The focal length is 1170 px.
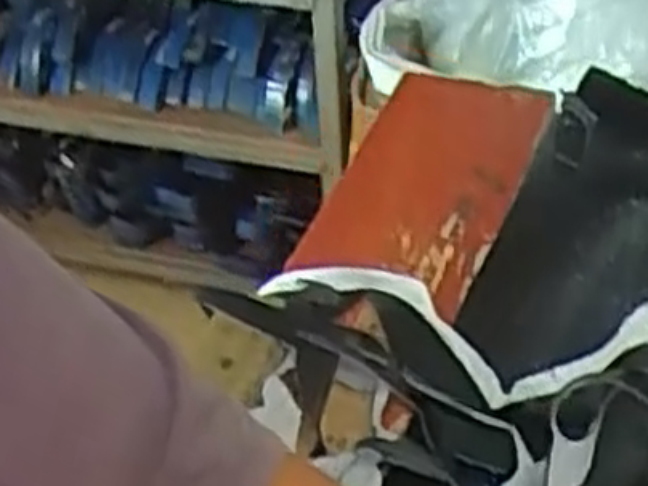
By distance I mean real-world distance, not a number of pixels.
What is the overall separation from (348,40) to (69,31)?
1.470 feet

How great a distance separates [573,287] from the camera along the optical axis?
65.5 centimetres

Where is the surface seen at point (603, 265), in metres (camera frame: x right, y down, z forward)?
(0.161, 0.013, 0.660)

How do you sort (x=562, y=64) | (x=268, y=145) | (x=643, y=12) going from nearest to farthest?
(x=643, y=12), (x=562, y=64), (x=268, y=145)

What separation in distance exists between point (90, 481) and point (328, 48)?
53.47 inches

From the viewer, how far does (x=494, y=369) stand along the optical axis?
57.5 centimetres

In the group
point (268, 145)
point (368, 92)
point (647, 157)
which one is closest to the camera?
point (647, 157)

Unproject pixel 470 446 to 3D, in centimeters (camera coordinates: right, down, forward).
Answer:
(7.0, 9.7, 55.1)

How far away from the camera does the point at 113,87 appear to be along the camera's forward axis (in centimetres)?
179.2

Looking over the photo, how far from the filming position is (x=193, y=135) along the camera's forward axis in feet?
5.929

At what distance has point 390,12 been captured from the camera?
5.393 feet

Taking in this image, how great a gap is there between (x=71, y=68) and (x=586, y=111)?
1.220 meters

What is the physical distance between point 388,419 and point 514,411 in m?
0.064

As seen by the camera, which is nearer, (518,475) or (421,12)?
(518,475)

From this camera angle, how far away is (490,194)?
68.1 cm

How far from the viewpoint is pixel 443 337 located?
1.951 ft

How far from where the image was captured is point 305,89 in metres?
1.708

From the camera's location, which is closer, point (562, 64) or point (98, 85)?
point (562, 64)

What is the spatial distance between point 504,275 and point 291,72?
1093mm

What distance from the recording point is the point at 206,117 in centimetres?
178.3

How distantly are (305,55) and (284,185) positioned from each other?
0.223 metres

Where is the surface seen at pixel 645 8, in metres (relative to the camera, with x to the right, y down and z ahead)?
(0.257, -0.188, 0.920)
